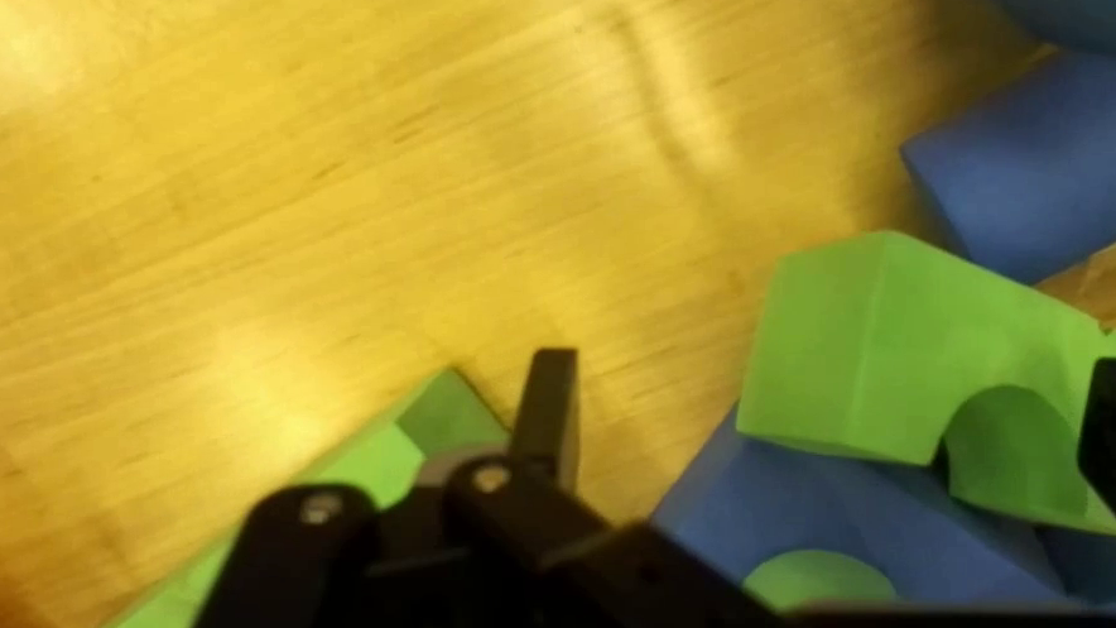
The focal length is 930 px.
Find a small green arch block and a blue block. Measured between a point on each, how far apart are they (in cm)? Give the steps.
Small green arch block: at (919, 355), depth ≈ 15.7 cm
Blue block: at (1115, 137), depth ≈ 16.6 cm
Gap across the image ≈ 5.4 cm
Depth gap = 16.6 − 15.7 = 0.9 cm
Total distance = √(gap across the image² + depth gap²) = √(5.4² + 0.9²) = 5.5 cm
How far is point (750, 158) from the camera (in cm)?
21.7
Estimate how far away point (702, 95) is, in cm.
21.4
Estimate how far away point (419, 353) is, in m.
0.240
